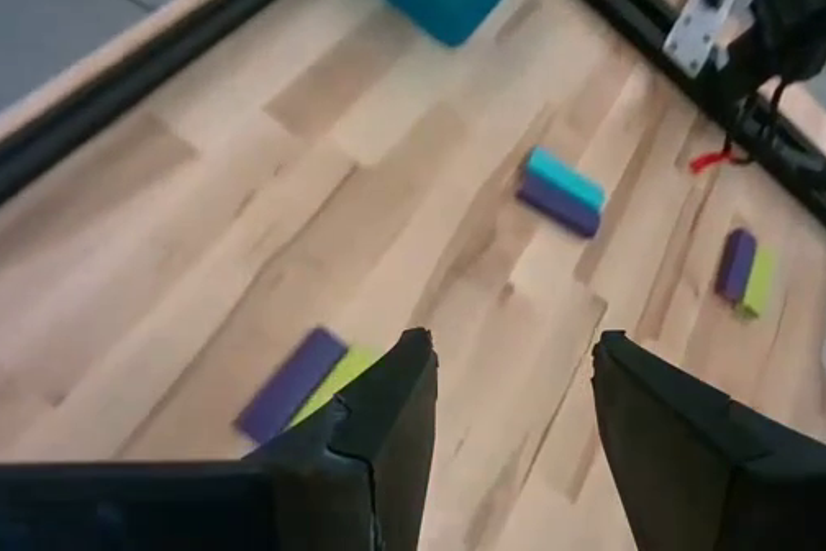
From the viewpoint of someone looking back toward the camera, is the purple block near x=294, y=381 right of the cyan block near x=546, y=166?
yes
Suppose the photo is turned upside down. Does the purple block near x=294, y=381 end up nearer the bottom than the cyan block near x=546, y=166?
no
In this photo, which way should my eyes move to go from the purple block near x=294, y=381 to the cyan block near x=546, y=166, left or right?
right
